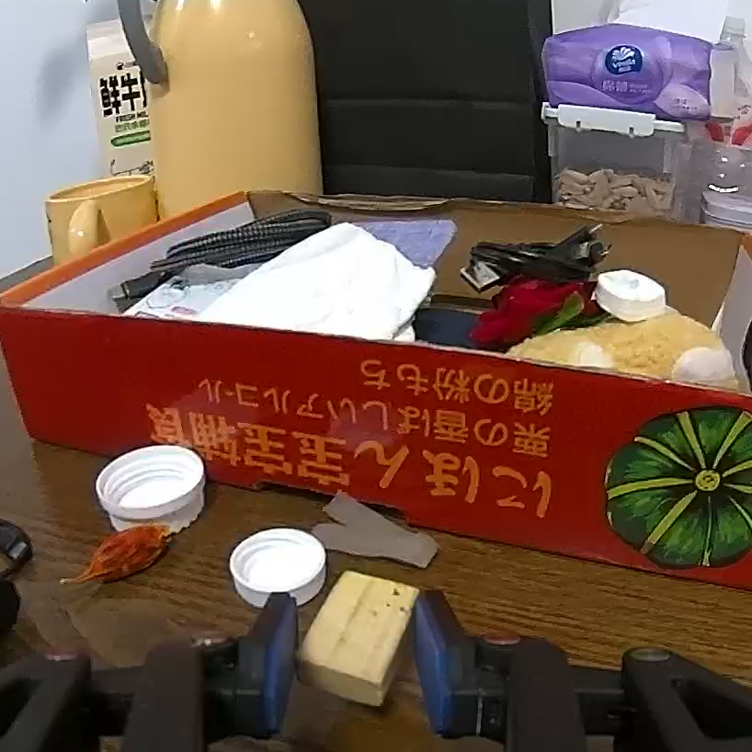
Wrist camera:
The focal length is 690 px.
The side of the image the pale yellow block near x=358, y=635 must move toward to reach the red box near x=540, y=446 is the right.
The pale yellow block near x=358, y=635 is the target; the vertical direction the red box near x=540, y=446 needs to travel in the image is down.
